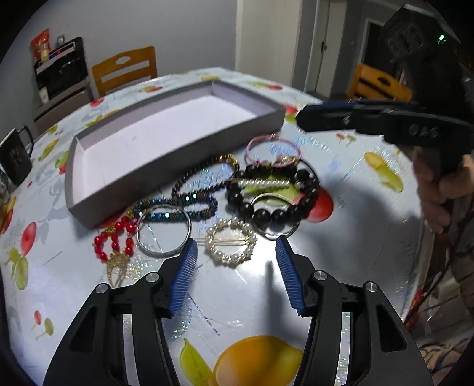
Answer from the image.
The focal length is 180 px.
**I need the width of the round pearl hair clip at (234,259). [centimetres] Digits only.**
4.0

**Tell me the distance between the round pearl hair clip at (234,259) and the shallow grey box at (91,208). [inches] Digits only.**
5.4

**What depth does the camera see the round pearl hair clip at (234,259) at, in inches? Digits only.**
5.2

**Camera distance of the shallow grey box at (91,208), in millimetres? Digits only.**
128

